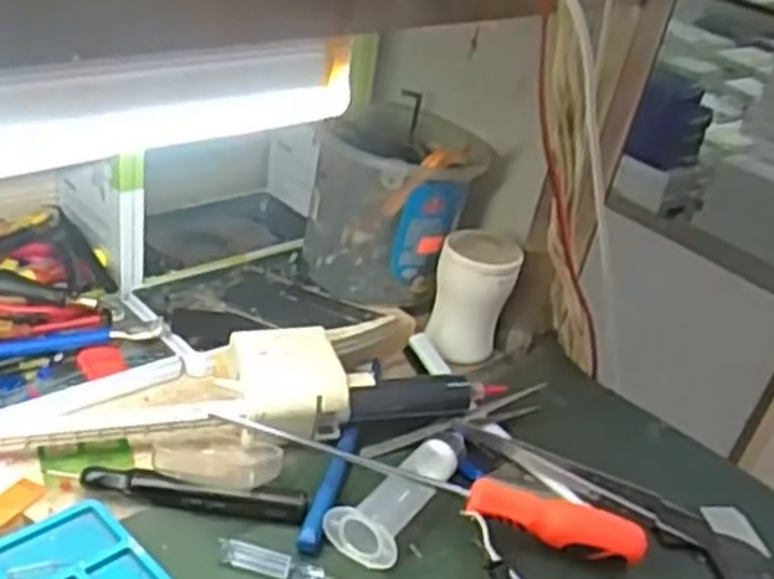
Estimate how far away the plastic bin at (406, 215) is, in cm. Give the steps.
Edge pixels: (422, 111), (337, 296)
Physical size across the line of sight ≈ 15.4 cm
Size in the image = √((422 − 337)² + (296 − 111)²) = 204 px
Focal length ≈ 920 px
Depth = focal length × physical size / size in the image = 920 × 15.4 / 204 = 69.5 cm
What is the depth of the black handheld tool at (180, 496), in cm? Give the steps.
Edge pixels: (79, 477), (306, 511)
Physical size across the line of sight ≈ 12.8 cm
Size in the image = √((306 − 79)² + (511 − 477)²) = 230 px
Depth = focal length × physical size / size in the image = 920 × 12.8 / 230 = 51.2 cm
